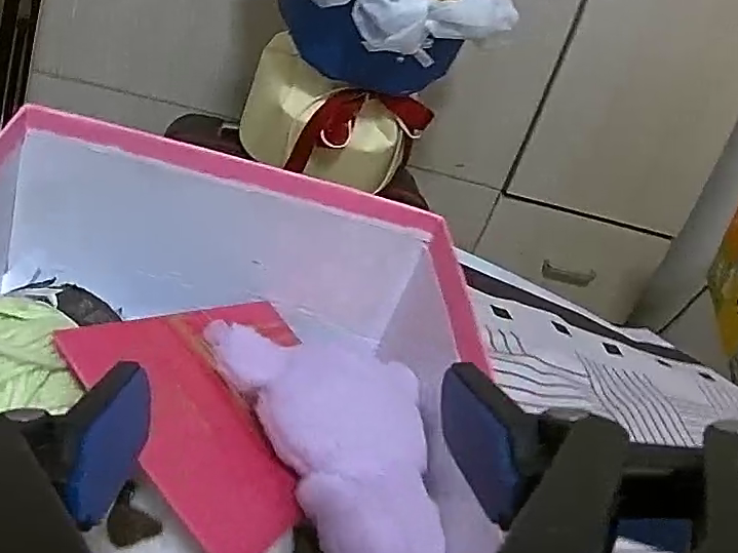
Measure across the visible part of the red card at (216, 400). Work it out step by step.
Physical size ~ 8.5 cm
Endpoints: (157, 317), (299, 514)
Size in pixels = sqrt((299 - 157)**2 + (514 - 317)**2) = 243 px
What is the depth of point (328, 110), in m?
0.815
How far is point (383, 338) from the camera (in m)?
0.385
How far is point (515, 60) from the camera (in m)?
1.018
